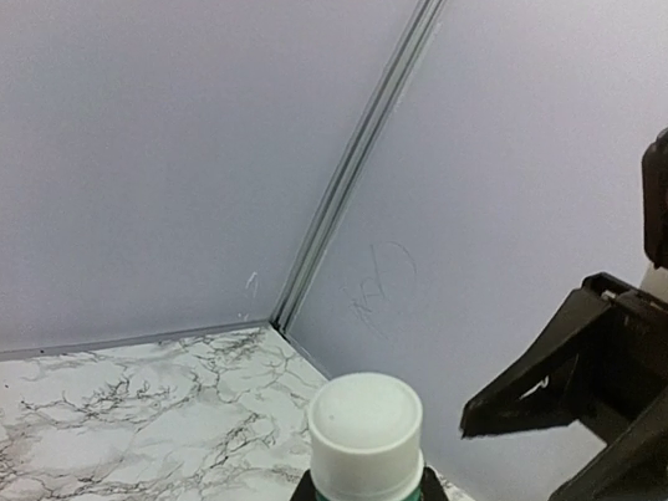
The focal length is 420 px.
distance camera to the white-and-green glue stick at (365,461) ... 5 cm.
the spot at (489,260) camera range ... 59 cm.
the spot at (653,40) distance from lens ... 43 cm.
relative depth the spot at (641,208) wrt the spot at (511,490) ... -7 cm.
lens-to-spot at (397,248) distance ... 69 cm.
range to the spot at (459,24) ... 63 cm.
